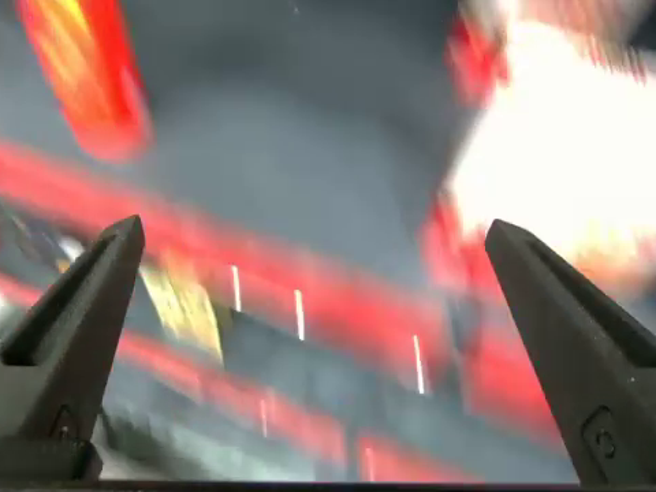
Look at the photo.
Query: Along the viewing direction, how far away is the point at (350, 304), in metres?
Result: Roughly 0.339 metres.
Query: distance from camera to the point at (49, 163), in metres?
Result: It's roughly 0.337 metres from the lens.
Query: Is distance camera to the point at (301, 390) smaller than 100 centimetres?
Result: Yes
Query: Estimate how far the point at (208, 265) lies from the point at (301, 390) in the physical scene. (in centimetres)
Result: Close to 36.3 centimetres.
